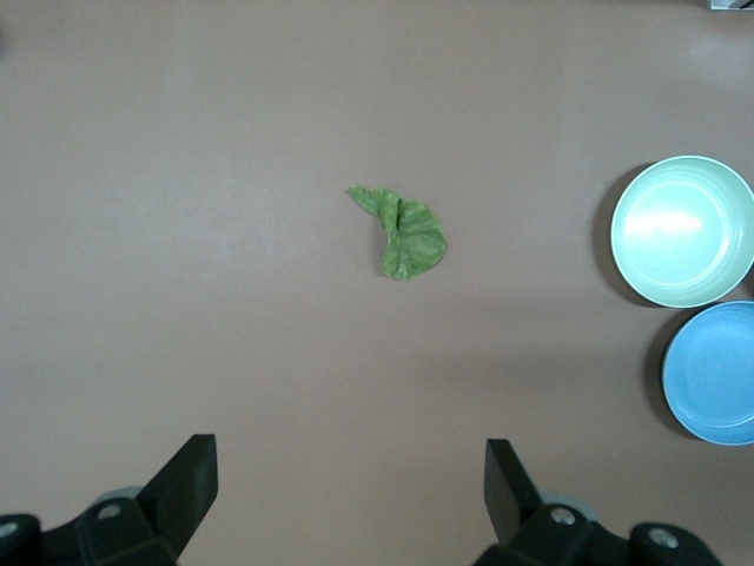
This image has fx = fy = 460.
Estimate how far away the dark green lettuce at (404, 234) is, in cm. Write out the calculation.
Actual size ≈ 12.2 cm
Edge pixels: (385, 188), (421, 273)
Size in the image = √((421 − 385)² + (273 − 188)²) = 92 px
Depth = focal length × actual size ÷ size in the image = 460 × 12.2 ÷ 92 = 61.0 cm
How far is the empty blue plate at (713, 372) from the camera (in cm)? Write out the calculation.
Actual size ≈ 18.5 cm
Edge pixels: (707, 308), (707, 441)
Size in the image = 441 − 308 = 133 px
Depth = focal length × actual size ÷ size in the image = 460 × 18.5 ÷ 133 = 64.0 cm
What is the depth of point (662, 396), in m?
0.636
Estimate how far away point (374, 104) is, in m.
0.602
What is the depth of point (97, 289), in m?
0.610
